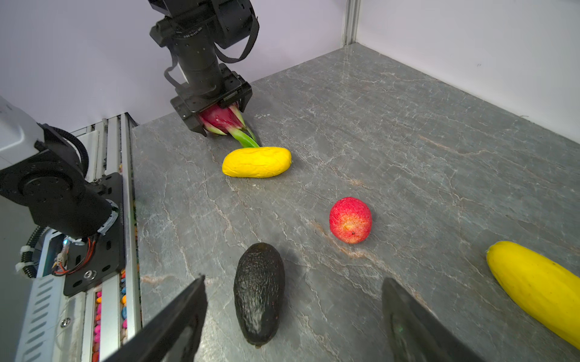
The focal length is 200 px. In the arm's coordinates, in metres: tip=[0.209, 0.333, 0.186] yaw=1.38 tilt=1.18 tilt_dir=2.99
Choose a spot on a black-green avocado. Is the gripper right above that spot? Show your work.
Black-green avocado: pixel (260, 277)
Where the gripper would land: (306, 331)
Offset right in the picture ≈ -0.043 m
Offset up in the picture ≈ 0.040 m
Picture right, in the arm's axes = (cos(yaw), sin(yaw)) = (cos(1.38), sin(1.38)) = (0.190, 0.982)
Picture up, in the arm's axes = (-sin(yaw), cos(yaw)) = (-0.982, 0.190)
Move = offset right × picture right + offset up × picture up = -0.043 × (0.190, 0.982) + 0.040 × (-0.982, 0.190) = (-0.047, -0.035) m
Goal = tip + move = (0.209, 0.333) + (-0.047, -0.035) = (0.162, 0.298) m
Length of the move = √((-0.047)² + (-0.035)²) = 0.059 m
Lined up (within 0.02 m)? 0.059 ≥ 0.02, so no
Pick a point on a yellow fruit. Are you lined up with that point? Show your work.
Yellow fruit: pixel (260, 162)
Where the gripper would land: (306, 331)
Offset right in the picture ≈ -0.061 m
Offset up in the picture ≈ 0.206 m
Picture right, in the arm's axes = (cos(yaw), sin(yaw)) = (cos(1.38), sin(1.38)) = (0.190, 0.982)
Picture up, in the arm's axes = (-sin(yaw), cos(yaw)) = (-0.982, 0.190)
Move = offset right × picture right + offset up × picture up = -0.061 × (0.190, 0.982) + 0.206 × (-0.982, 0.190) = (-0.214, -0.021) m
Goal = tip + move = (0.209, 0.333) + (-0.214, -0.021) = (-0.005, 0.312) m
Length of the move = √((-0.214)² + (-0.021)²) = 0.215 m
Lined up (within 0.02 m)? 0.215 ≥ 0.02, so no
